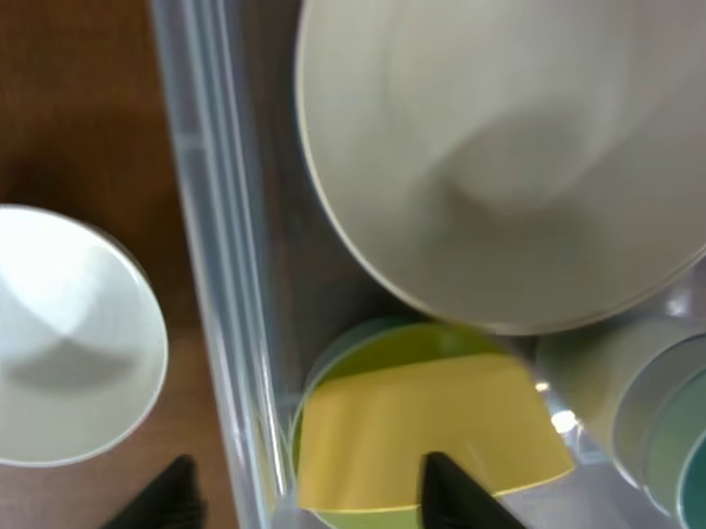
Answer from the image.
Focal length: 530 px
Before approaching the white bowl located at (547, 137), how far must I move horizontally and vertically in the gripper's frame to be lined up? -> You'd move 10.9 centimetres to the right and 3.0 centimetres up.
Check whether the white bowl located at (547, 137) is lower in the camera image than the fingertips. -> No.
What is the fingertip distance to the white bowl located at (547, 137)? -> Around 21.6 centimetres, I'd say.
